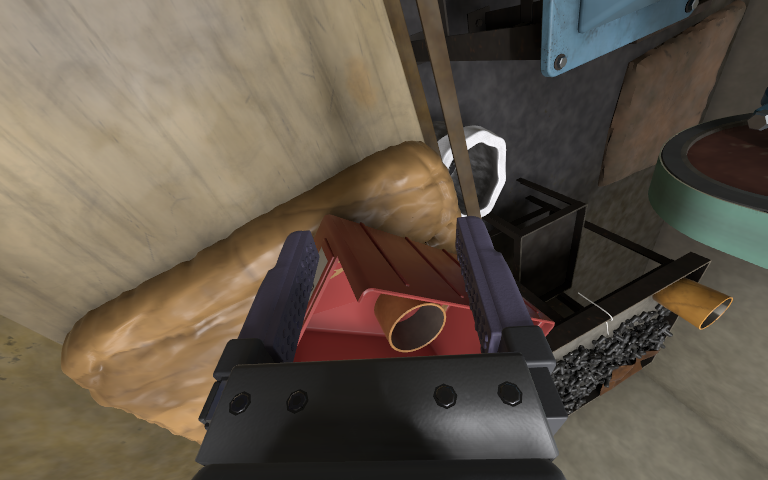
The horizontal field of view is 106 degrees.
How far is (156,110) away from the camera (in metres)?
0.23

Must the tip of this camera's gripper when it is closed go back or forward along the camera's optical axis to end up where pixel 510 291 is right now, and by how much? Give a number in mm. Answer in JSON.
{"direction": "back", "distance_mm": 41}

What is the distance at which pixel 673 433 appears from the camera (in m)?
1.78

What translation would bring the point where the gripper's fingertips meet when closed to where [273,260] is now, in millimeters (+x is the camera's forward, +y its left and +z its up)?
(151, 107, -21)

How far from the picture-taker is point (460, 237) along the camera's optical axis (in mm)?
117

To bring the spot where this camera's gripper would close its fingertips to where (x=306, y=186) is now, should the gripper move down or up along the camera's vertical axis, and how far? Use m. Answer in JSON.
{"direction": "up", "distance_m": 0.056}

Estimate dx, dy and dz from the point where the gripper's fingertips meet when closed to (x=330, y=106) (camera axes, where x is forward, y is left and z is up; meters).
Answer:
(0.153, 0.052, 0.128)

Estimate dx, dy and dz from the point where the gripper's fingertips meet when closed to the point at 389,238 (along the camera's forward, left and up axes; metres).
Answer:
(0.169, -0.006, 0.001)

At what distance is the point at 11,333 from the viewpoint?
0.63 m

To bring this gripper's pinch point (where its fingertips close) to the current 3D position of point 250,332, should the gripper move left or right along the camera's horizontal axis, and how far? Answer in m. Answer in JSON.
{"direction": "left", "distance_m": 0.041}

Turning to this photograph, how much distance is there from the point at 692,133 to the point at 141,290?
2.086ft

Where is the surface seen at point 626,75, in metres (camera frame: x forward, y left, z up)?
(0.935, -0.776, 0.526)

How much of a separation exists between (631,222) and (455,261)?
1.55m

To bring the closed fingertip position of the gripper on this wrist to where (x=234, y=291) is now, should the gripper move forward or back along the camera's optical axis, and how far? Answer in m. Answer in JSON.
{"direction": "forward", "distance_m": 0.150}

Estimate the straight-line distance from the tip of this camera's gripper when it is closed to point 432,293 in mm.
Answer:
104

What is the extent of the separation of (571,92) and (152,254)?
3.623 ft

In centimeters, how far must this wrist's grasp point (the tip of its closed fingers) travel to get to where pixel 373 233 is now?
15.9

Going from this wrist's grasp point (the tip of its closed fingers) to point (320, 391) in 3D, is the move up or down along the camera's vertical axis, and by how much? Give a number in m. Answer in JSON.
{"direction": "down", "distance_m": 0.034}

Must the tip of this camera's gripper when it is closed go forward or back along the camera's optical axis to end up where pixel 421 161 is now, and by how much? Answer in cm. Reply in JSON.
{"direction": "forward", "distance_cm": 17.5}

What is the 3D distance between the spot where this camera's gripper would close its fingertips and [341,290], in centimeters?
21.3
